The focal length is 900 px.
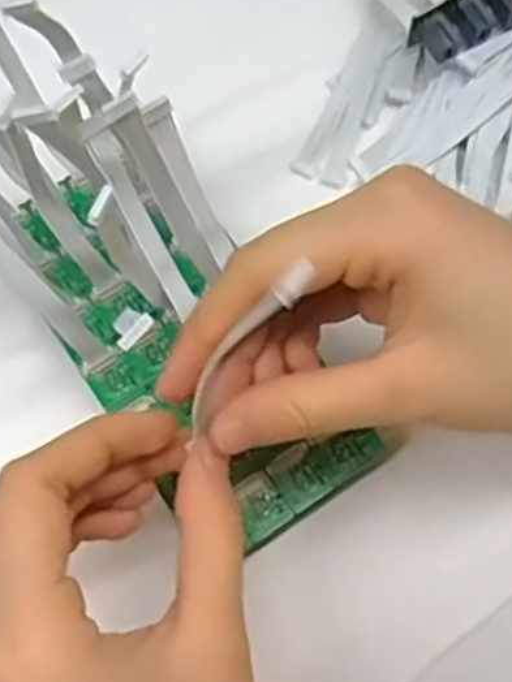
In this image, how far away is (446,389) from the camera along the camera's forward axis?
23.0cm

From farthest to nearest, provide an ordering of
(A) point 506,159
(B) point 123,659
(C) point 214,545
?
1. (A) point 506,159
2. (C) point 214,545
3. (B) point 123,659

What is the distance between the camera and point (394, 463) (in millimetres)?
304

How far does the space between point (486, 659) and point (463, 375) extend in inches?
4.93

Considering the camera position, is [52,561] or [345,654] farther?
[345,654]

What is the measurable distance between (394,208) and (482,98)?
14.4 cm

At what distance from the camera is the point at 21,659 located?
0.205m

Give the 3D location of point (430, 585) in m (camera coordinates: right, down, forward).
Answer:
(0.059, 0.083, 0.303)

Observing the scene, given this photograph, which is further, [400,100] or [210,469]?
[400,100]

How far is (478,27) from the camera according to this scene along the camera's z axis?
0.339 m

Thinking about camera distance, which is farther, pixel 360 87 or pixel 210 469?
pixel 360 87

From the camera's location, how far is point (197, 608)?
231 millimetres

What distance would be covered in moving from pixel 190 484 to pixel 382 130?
171 millimetres

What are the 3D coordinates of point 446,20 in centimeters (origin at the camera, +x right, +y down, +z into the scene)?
(7.2, -12.2, 33.5)

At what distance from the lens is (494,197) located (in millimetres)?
334

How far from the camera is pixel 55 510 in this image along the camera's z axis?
225 mm

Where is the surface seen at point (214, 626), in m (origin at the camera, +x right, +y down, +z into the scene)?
(-0.010, 0.072, 0.232)

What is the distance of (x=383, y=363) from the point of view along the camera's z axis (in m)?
0.234

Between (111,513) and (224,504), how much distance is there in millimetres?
37

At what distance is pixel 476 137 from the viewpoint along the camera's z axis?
34.0cm

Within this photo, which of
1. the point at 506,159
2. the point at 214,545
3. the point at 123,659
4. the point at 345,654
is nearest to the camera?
the point at 123,659

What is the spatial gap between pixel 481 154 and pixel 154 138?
0.139m
